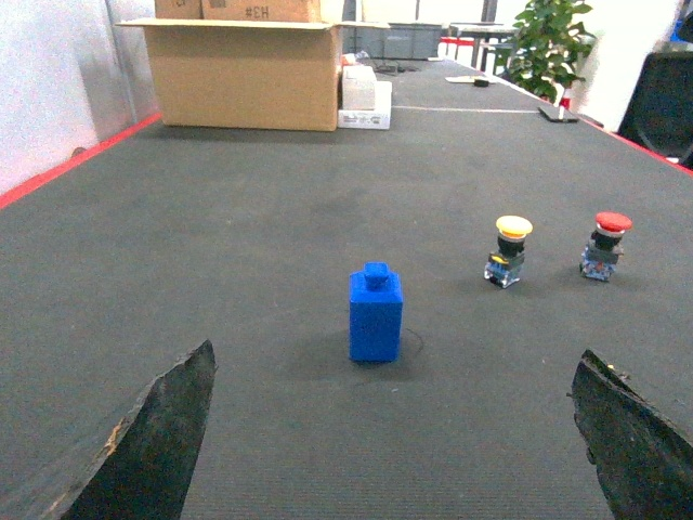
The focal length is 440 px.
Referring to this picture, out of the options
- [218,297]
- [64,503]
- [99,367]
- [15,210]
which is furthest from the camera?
[15,210]

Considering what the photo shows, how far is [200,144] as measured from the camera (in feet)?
3.362

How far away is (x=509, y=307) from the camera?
1.623 ft

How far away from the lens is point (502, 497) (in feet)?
1.016

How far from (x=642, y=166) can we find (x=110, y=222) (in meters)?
1.078

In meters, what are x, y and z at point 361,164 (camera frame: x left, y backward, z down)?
(-0.009, -0.929, -0.228)

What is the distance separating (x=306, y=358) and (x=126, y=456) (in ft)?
1.167

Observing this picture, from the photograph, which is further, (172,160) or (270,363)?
(172,160)

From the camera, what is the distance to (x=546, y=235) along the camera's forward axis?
653 mm

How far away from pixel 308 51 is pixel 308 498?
1.005 metres

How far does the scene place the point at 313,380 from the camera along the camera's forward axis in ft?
1.306

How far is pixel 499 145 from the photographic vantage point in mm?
1088

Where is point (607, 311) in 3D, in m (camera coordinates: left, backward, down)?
(-0.285, -0.493, 0.046)

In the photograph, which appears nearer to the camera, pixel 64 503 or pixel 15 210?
pixel 64 503

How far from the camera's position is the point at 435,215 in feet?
2.334

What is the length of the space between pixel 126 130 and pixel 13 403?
3.144ft

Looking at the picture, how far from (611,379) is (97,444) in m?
0.094

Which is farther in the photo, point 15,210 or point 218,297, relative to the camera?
point 15,210

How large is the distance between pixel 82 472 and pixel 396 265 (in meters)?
0.514

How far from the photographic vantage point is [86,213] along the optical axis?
0.692 meters

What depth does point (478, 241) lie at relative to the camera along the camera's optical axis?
633 millimetres

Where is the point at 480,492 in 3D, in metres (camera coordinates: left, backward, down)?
(-0.089, -0.313, 0.159)

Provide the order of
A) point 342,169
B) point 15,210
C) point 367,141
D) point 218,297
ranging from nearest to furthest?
point 218,297, point 15,210, point 342,169, point 367,141
